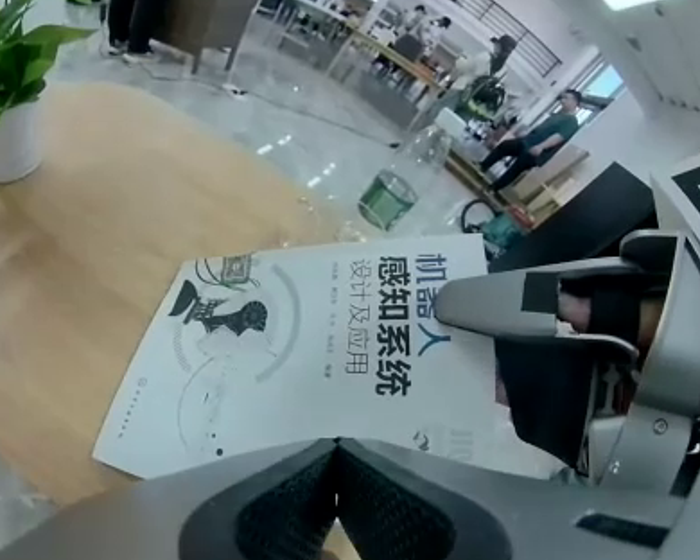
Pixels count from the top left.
[INFO] distance the book located at (x=284, y=352) to pixel (x=169, y=309) (inches): 4.6
[INFO] depth of the book located at (x=284, y=352) (inches): 6.9
[INFO] which farther pixel (x=245, y=180) or pixel (x=225, y=306): pixel (x=245, y=180)
[INFO] pixel (x=212, y=347) distance to camera (inches): 7.4
[INFO] dist pixel (x=555, y=419) to pixel (x=212, y=347) (inches): 8.7
